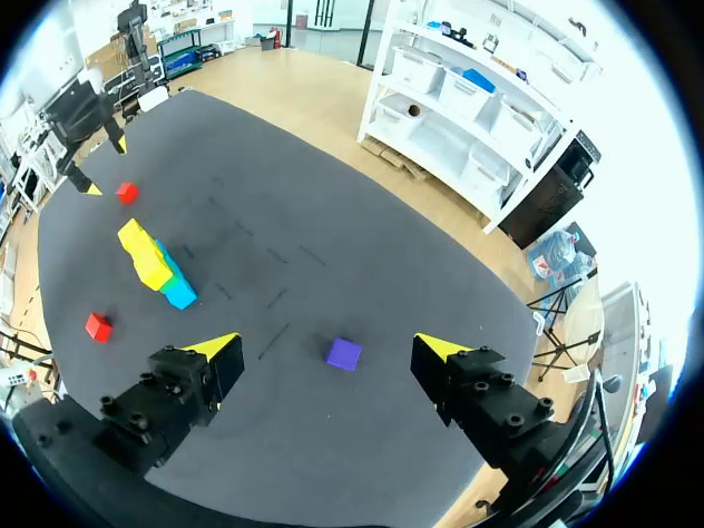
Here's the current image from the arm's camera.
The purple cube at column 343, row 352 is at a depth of 23.9 centimetres.
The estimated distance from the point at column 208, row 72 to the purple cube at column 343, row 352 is 358.9 centimetres.
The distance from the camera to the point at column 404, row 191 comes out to 141.8 centimetres.
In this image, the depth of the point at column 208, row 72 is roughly 187.9 centimetres.
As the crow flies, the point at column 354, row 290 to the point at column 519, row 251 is 165.7 centimetres.
